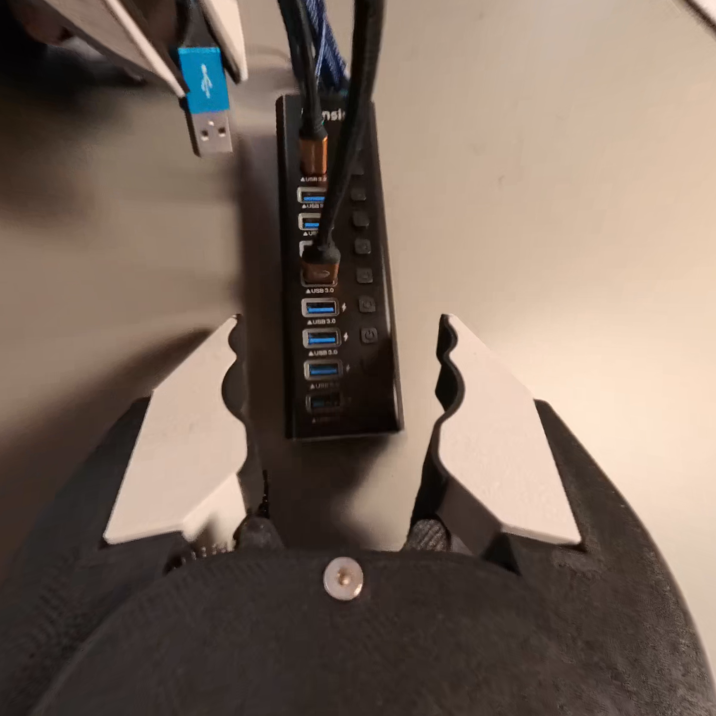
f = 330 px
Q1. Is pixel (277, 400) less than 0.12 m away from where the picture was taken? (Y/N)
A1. N.

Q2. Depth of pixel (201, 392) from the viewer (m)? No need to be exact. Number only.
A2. 0.09

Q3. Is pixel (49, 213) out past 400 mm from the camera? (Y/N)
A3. N.

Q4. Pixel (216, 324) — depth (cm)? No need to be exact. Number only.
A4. 16

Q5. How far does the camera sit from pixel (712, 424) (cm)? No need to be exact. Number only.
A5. 19

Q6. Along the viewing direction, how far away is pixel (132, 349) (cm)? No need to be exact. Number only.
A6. 15

